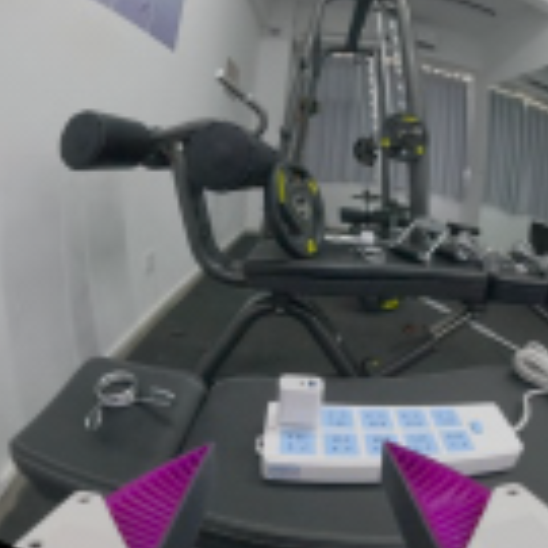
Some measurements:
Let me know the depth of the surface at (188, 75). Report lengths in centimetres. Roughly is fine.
About 180 cm.
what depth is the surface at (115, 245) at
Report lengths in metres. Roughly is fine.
About 1.36 m.
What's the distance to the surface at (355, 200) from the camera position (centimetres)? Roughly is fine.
About 448 cm.
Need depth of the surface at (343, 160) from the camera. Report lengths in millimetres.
About 4348 mm.
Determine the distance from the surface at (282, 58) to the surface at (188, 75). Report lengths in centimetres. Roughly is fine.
About 219 cm.
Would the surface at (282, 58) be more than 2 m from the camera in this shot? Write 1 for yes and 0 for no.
1
